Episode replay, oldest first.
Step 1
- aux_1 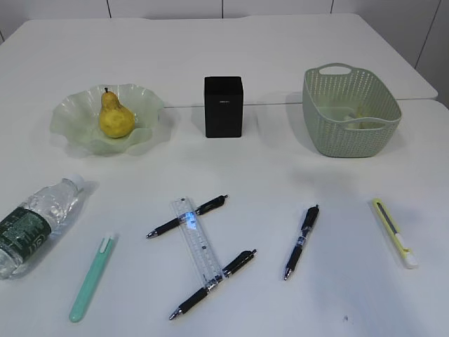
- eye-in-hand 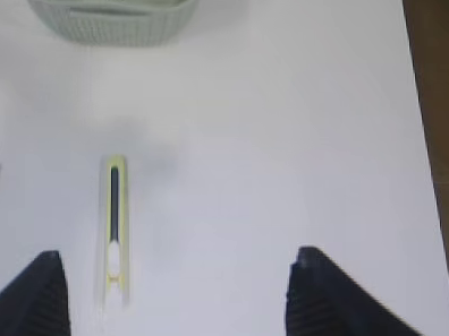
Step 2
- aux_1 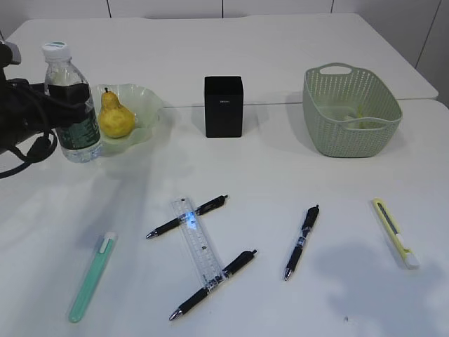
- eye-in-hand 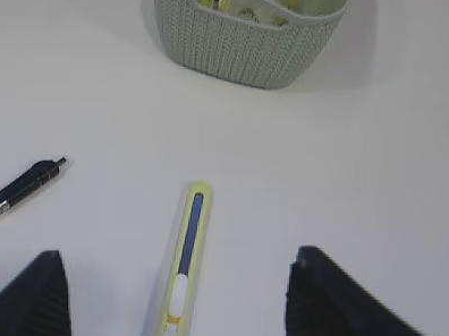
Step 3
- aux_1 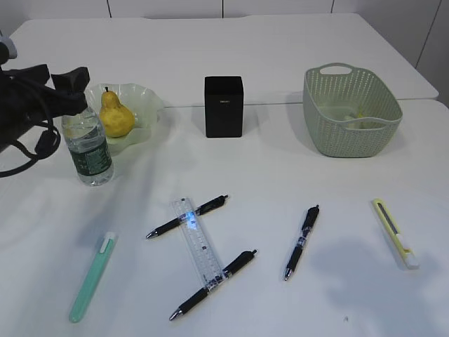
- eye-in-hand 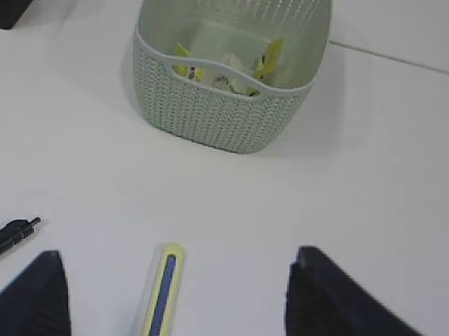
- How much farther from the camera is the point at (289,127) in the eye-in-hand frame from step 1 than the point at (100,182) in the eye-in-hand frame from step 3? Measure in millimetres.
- 66mm.
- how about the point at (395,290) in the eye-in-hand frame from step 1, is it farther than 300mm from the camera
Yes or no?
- Yes.
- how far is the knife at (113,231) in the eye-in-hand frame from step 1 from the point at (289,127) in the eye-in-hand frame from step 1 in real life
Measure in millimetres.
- 180mm.
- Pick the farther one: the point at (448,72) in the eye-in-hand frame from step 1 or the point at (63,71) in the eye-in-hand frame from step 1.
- The point at (448,72) in the eye-in-hand frame from step 1.
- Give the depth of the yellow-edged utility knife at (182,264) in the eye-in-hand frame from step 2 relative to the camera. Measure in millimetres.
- 358mm.
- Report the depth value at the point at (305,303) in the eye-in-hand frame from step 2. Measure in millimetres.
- 108mm.
